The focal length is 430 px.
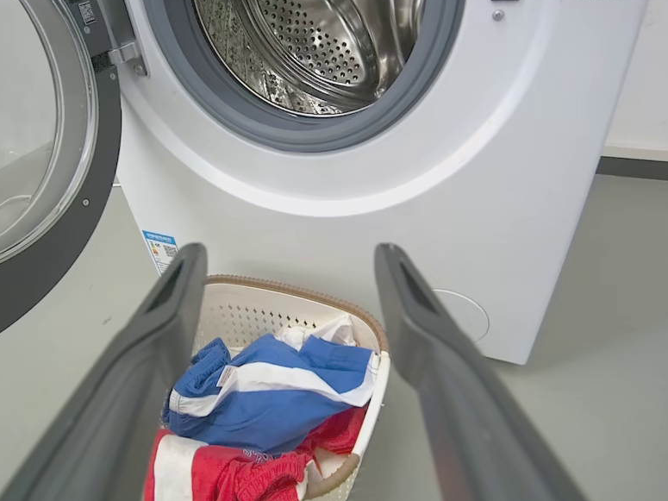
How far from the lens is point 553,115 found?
0.38m

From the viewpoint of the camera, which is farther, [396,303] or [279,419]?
[279,419]

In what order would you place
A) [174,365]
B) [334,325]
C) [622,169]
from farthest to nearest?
[622,169] → [334,325] → [174,365]

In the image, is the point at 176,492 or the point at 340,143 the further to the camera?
the point at 340,143

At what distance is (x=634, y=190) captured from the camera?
95.0 centimetres

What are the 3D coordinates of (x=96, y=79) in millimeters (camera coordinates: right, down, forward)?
(-277, -200, 460)

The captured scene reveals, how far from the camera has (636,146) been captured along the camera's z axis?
0.95 meters

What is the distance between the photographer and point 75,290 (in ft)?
2.63

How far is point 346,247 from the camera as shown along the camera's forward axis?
562mm

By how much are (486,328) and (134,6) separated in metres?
0.59

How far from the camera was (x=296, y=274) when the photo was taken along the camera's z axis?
62.9 cm

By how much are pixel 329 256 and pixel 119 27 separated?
38.5 cm

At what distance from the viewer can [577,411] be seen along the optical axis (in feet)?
1.93

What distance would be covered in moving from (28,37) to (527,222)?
1.835 feet

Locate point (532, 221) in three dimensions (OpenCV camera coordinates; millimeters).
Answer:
(200, -31, 458)

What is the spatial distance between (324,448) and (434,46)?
46.1 centimetres

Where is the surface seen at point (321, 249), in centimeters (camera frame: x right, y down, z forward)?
(-1.9, -0.2, 57.9)

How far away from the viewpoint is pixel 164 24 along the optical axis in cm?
46.1

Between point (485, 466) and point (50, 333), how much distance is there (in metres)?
0.85

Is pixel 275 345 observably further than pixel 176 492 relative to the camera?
Yes

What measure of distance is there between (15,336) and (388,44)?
85.8 cm

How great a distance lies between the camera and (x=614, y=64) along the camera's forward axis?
1.136 ft

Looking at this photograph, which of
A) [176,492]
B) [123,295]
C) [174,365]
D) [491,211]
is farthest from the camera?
[123,295]
